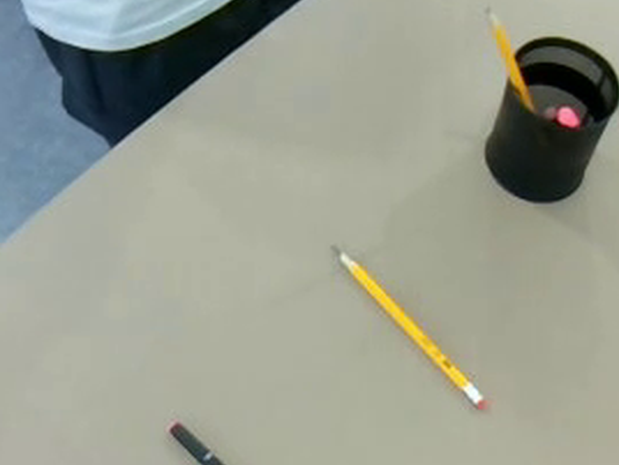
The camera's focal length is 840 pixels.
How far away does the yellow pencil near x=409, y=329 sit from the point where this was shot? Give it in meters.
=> The depth is 0.588 meters.
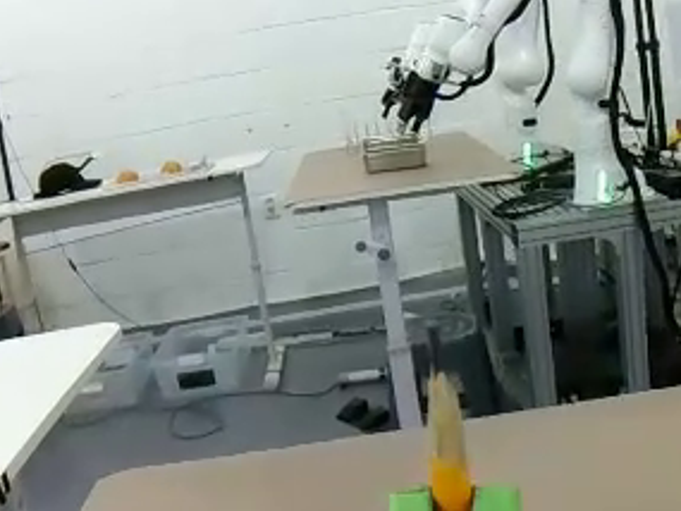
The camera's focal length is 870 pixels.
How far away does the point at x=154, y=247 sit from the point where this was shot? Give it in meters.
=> The depth is 3.981 meters.
